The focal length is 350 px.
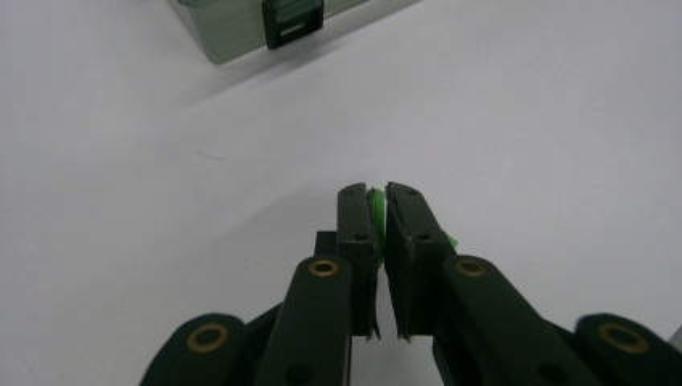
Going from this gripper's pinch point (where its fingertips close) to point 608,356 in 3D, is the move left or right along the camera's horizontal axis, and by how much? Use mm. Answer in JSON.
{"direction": "right", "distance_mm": 30}

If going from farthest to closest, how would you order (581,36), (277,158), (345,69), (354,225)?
(581,36)
(345,69)
(277,158)
(354,225)

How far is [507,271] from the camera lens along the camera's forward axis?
12.6 cm

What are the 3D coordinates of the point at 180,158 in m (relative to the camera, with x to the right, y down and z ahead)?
(-0.062, -0.013, 0.134)

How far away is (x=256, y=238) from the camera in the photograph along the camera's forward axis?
12.4cm

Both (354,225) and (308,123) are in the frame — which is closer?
(354,225)

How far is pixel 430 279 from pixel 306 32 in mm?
124

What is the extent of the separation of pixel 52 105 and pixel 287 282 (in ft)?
0.391

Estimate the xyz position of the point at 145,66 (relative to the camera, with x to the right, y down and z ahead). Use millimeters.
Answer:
(-85, -55, 150)

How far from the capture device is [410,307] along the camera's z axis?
7.8 cm

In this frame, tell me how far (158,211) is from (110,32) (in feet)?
0.306

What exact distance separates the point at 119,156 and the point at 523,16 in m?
0.202

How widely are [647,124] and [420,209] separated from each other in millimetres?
142

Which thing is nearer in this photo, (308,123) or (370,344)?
(370,344)

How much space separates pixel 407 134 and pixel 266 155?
0.059 metres

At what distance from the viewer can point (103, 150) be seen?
13.3 cm

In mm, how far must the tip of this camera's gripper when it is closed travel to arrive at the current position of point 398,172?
32

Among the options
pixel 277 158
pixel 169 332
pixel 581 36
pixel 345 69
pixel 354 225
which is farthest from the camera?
pixel 581 36

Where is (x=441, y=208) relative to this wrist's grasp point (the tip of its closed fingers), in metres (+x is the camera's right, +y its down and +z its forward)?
(0.029, -0.002, 0.020)

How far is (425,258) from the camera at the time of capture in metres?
0.076

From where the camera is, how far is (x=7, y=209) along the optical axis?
12.1 cm

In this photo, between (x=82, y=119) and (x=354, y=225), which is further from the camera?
(x=82, y=119)

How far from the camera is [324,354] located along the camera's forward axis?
5.1 centimetres

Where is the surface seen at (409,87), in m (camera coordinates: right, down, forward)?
(0.030, -0.047, 0.156)

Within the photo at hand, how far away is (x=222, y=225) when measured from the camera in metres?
0.125

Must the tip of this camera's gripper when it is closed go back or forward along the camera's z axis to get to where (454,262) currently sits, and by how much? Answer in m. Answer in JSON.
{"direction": "back", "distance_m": 0.041}

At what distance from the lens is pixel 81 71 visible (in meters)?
0.146
